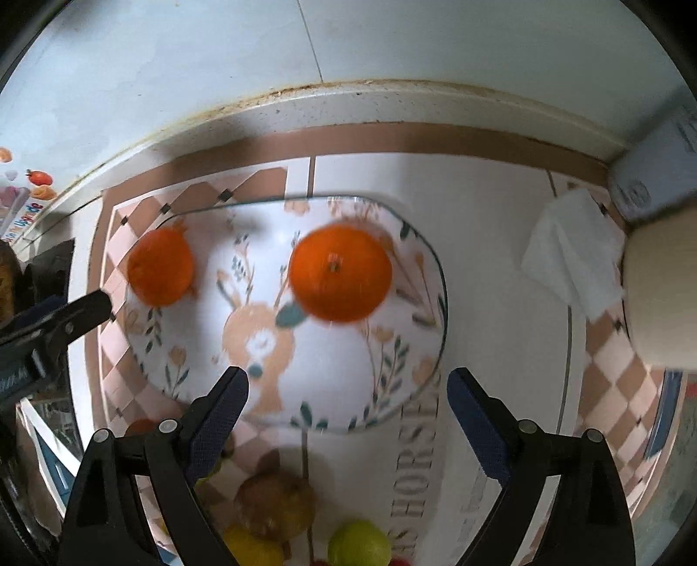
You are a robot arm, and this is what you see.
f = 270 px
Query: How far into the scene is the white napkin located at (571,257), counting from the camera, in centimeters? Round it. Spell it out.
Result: seventeen centimetres
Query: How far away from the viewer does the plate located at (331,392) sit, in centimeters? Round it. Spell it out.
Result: eighteen centimetres
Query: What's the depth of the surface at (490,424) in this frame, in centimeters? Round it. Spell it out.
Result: seven centimetres
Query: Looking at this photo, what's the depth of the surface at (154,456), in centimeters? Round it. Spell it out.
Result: five centimetres
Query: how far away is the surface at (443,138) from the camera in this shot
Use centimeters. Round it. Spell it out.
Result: twenty centimetres
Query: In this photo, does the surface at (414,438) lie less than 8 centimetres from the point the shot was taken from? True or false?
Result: false
